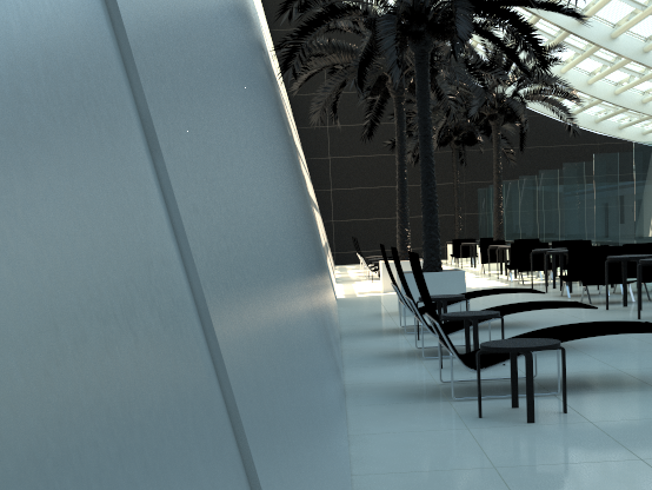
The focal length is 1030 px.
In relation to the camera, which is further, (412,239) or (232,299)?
(412,239)

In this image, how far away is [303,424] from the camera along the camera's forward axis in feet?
10.9

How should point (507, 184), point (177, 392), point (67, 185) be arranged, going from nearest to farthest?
point (67, 185) → point (177, 392) → point (507, 184)

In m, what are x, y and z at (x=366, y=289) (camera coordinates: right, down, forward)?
(0.93, 1.03, 23.54)

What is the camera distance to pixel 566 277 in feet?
59.8

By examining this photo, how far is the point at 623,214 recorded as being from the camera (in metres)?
21.1

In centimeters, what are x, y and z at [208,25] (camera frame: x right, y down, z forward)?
(-48, -90, 439)

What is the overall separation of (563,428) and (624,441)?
21.8 inches

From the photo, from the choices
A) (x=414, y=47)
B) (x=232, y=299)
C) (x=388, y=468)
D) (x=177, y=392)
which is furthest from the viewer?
(x=414, y=47)

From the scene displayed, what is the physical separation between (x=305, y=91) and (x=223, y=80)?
37007mm

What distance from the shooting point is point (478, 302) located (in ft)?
58.5

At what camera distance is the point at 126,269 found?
1406 mm

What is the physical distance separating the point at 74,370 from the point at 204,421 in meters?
0.66

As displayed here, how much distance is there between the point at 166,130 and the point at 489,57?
91.4 feet

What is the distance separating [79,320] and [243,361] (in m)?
1.15

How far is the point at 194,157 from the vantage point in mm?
2444

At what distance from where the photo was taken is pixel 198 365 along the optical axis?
1.75 metres

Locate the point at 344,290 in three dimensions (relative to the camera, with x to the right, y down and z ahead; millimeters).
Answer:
(416, 1053, 23535)

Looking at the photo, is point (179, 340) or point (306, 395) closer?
point (179, 340)

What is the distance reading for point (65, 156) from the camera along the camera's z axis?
1253 mm

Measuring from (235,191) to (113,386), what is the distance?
222 cm

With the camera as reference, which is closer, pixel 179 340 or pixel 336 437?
pixel 179 340

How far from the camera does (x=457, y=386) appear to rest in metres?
8.52
